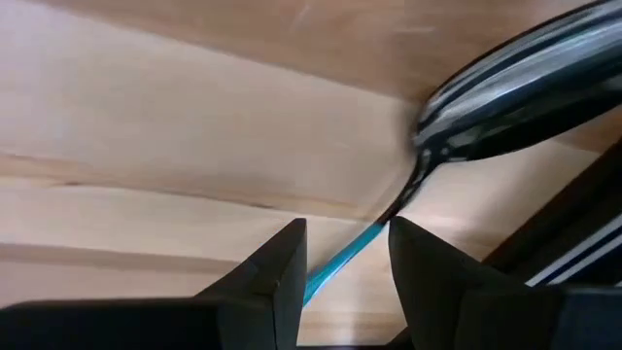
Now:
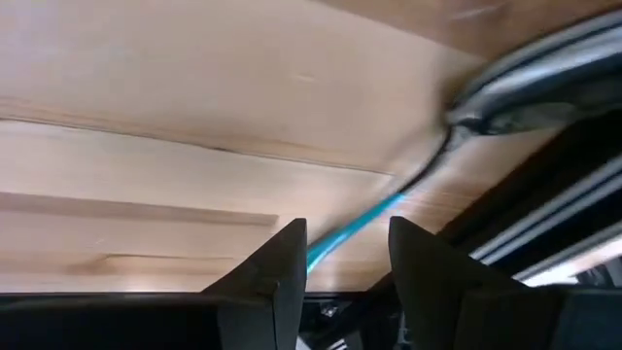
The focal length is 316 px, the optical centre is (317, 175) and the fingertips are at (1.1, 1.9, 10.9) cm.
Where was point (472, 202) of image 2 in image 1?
[491, 253]
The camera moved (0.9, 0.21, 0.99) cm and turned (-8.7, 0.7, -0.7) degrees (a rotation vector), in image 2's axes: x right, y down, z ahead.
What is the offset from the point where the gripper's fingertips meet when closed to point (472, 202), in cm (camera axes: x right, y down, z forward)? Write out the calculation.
Match in image 1: (491, 253)
Lens distortion: small
Without the rotation = (491, 253) rotated by (8.7, -0.7, 0.7) degrees = (481, 205)
Shift in x = 481 - 472 = 9 px, too small to triangulate
Depth ~ 13.9 cm
Right of the camera = (x - centre x) * depth / focal length = (472 - 317) * 13.9 / 316 = 6.8 cm
Down from the camera = (y - centre y) * depth / focal length = (202 - 175) * 13.9 / 316 = 1.2 cm
From the fingertips = (right, down, depth) - fingertips = (6.8, 1.2, 13.9) - (1.1, 1.9, 10.9) = (5.7, -0.7, 3.0) cm
If I closed now, would that point be between the fingertips? no
